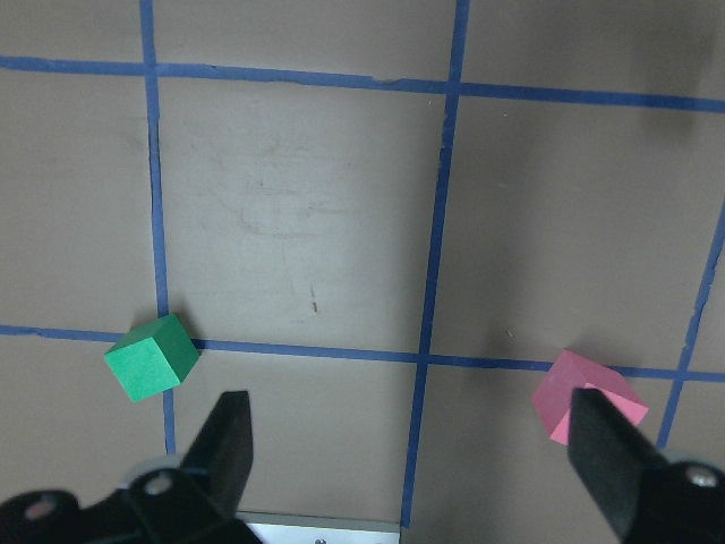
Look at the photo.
Q1. What is the distance between the camera and pixel (589, 278)?
A1. It's 46.4 cm away.

Q2. Tell me which of pixel (301, 215) and pixel (289, 481) is more distant from the lens.
A2. Farther: pixel (289, 481)

Q3. At what distance from the camera does pixel (244, 368) appear?
A3. Estimated at 50.0 cm.

Q4. What's the z-distance of pixel (674, 86) from the camera?
A4. It's about 41.3 cm away.

Q5. Guess how far pixel (180, 371) is from the lens.
A5. Maybe 45.7 cm.

Q6. Tell me the distance from the viewpoint to pixel (7, 365).
A6. Looks like 50.4 cm.

